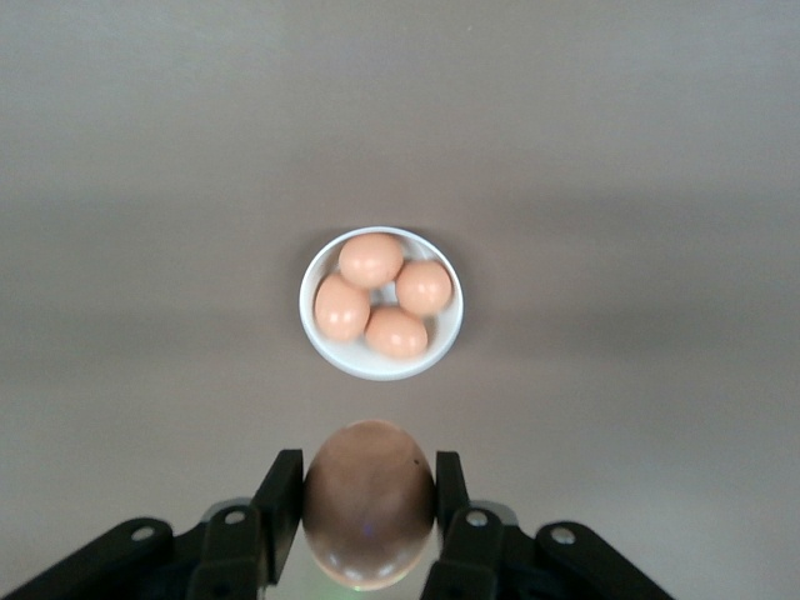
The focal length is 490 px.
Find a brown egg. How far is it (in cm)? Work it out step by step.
Location: (370, 256)
Opposite edges: (339, 264), (402, 257)
Span in pixels = √((402 − 339)² + (264 − 257)²) = 63 px
Real span ≈ 4.6 cm
Depth = focal length × real span / span in pixels = 490 × 4.6 / 63 = 35.8 cm
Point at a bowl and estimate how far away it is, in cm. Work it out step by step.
Location: (356, 359)
Opposite edges: (299, 303), (463, 303)
Span in pixels = 463 − 299 = 164 px
Real span ≈ 12.3 cm
Depth = focal length × real span / span in pixels = 490 × 12.3 / 164 = 36.8 cm
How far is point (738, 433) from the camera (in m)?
0.454
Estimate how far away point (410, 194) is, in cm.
37.0
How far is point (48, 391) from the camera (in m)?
0.443
